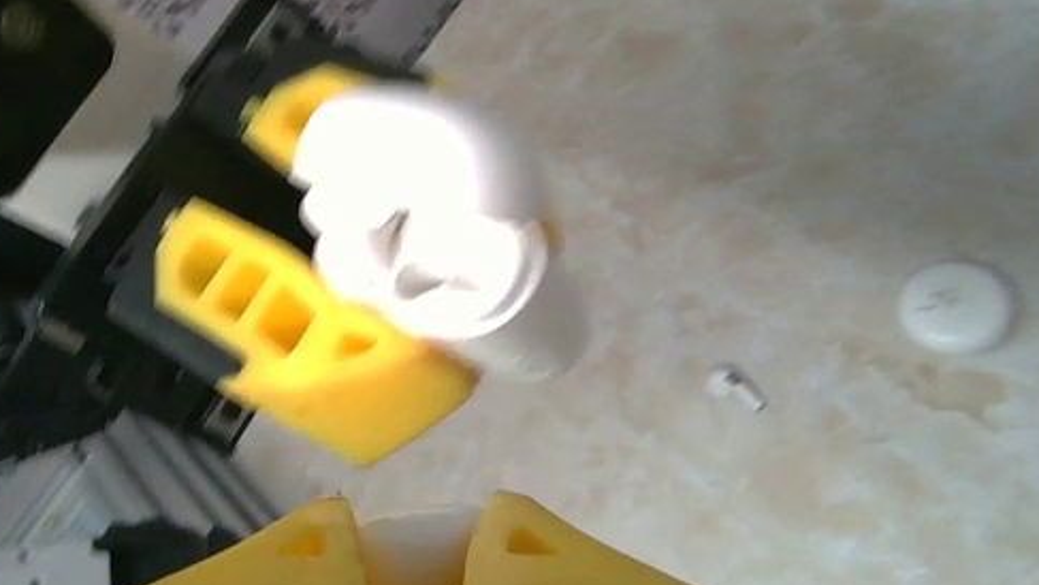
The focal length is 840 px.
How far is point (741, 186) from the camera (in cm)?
53.5
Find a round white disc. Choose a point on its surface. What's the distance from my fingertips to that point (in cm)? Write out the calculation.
Where the fingertips would meet: pixel (417, 548), depth: about 9.3 cm
Round white disc: pixel (954, 302), depth: about 41.2 cm
Forward = object depth - fingertip depth = 41.2 - 9.3 = 31.9 cm
Right of the fingertips: about 26.8 cm
Down from the fingertips: about 0.0 cm
Straight-line distance = sqrt(forward^2 + right^2 + down^2) = sqrt(31.9^2 + 26.8^2 + 0.0^2) = 41.7 cm
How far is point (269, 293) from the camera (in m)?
0.145
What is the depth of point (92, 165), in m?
0.188
